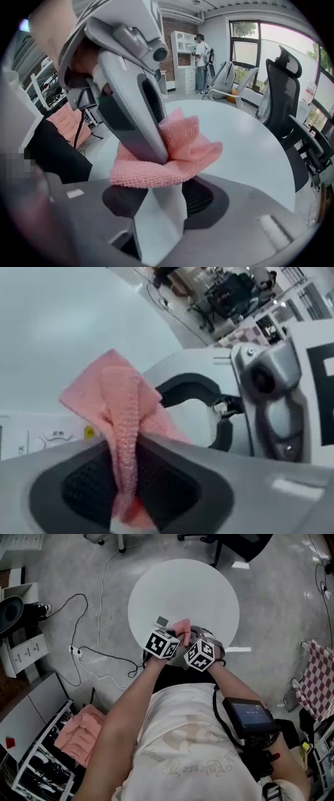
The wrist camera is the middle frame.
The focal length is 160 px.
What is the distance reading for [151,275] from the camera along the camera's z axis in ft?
6.599

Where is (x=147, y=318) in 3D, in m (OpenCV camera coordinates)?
(-0.031, -0.148, 0.271)

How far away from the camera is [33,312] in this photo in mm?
118

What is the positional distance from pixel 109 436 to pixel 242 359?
10.1cm

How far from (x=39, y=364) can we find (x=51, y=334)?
3.9 cm

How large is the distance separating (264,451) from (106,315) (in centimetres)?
23.2

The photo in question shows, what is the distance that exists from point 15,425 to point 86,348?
0.367ft

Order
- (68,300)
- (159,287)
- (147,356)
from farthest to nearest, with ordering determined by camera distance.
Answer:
(159,287) > (147,356) > (68,300)

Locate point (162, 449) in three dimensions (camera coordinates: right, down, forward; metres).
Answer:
(-0.002, 0.026, 0.092)

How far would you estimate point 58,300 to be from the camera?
0.143 metres

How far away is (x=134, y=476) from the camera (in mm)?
108

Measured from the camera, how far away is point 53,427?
0.106 metres

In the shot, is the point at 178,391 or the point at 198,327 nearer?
the point at 178,391

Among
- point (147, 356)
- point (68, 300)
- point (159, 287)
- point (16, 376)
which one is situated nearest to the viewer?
point (16, 376)

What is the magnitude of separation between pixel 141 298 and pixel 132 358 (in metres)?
0.157

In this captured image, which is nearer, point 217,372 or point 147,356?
point 217,372

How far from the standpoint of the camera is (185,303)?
234.8cm

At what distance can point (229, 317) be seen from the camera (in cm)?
243.7

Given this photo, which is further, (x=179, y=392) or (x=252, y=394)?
(x=179, y=392)

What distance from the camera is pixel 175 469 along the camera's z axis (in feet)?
0.263

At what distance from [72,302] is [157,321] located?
0.557 feet

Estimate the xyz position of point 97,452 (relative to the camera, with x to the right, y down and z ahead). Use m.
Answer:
(-0.036, 0.030, 0.085)

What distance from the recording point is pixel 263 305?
2.387m
